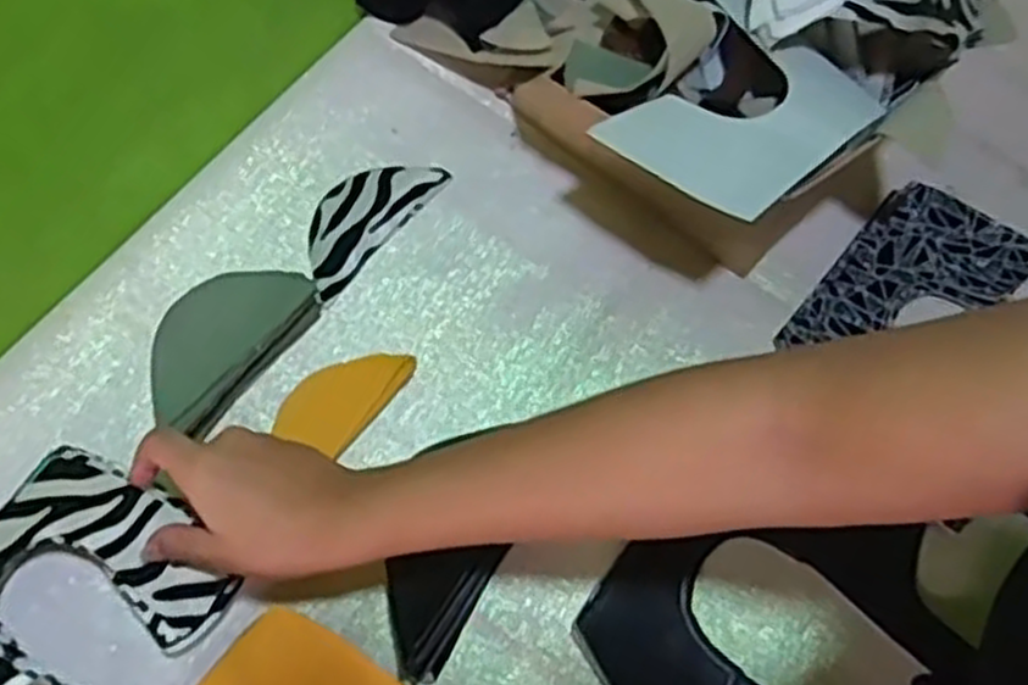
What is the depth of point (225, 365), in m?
0.551
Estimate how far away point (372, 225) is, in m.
0.621
